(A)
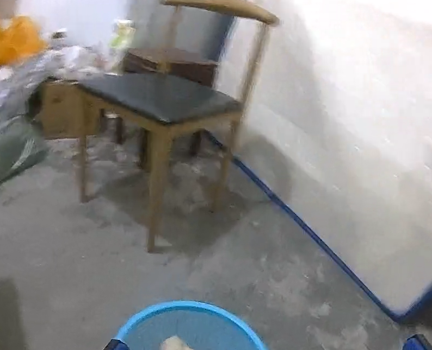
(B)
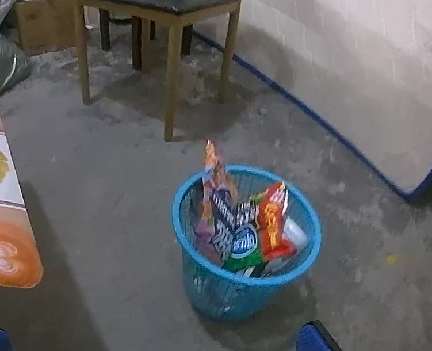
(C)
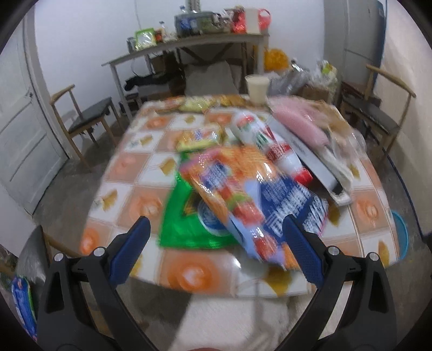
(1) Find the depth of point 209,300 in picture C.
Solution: About 178 mm.
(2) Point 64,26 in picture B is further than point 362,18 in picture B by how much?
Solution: About 432 mm.
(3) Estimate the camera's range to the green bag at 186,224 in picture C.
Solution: About 216 mm.
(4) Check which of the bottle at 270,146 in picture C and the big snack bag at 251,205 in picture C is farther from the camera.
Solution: The bottle.
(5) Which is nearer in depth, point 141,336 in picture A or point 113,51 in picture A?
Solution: Point 141,336 in picture A.
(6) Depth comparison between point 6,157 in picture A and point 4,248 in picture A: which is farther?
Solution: Point 6,157 in picture A.
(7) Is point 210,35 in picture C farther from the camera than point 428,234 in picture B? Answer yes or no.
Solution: No.
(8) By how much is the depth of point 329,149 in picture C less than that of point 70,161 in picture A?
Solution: 1055 mm.
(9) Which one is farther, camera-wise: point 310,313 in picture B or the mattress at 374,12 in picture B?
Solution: The mattress at 374,12 in picture B.
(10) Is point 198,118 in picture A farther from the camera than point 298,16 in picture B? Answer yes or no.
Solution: No.
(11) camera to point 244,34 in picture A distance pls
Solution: About 1566 mm.
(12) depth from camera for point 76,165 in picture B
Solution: About 924 mm.
